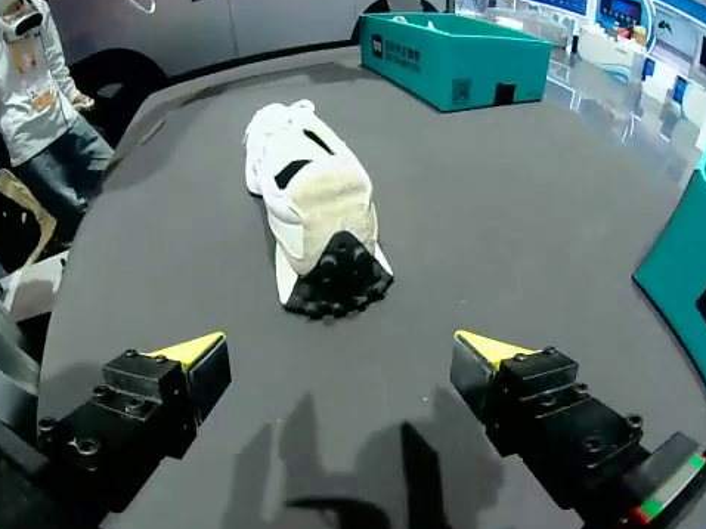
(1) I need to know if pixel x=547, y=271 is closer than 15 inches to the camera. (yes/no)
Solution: yes
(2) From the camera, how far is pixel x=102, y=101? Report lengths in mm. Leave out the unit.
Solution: 1662
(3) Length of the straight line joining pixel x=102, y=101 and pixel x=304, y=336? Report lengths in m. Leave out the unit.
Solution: 2.780
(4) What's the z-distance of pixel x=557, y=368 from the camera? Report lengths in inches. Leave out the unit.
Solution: 2.6
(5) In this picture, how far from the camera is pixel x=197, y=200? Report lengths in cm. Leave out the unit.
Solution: 35.1
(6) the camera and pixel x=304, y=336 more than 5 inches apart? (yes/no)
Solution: yes
